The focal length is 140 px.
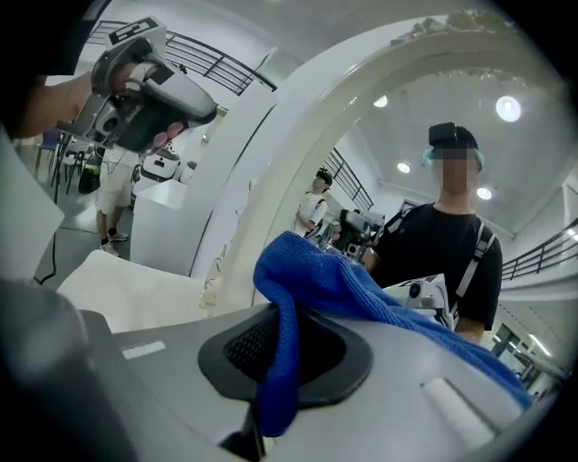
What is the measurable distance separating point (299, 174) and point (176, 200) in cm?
128.8

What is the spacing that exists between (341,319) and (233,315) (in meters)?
0.069

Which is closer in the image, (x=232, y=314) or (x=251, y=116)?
(x=232, y=314)

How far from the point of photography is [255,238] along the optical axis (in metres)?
0.186

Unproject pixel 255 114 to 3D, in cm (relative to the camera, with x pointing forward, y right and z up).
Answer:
(85.2, -25.0, 89.0)

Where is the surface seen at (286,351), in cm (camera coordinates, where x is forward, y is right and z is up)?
(7.7, -0.1, -8.4)

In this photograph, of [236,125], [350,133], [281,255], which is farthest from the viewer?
[350,133]

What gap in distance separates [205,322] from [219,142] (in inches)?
45.18

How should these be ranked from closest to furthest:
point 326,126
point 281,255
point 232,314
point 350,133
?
point 232,314 → point 281,255 → point 326,126 → point 350,133

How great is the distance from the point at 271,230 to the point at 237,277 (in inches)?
3.25

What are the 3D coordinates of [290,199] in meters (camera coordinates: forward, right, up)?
(0.202, 0.002, 0.047)

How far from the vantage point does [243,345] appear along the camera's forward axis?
5.9 centimetres

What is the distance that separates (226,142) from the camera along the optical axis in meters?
0.866

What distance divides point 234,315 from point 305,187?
0.190m

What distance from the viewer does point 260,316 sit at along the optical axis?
0.257 feet

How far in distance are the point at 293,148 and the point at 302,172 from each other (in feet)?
0.126

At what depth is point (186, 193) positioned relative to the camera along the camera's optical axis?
87.1 centimetres

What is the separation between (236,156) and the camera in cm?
92.9

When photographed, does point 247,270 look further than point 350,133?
No

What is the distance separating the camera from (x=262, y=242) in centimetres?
18.8

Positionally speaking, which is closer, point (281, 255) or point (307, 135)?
point (281, 255)

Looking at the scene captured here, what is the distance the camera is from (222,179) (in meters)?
0.953

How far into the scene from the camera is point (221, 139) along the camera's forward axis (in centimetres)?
84.2
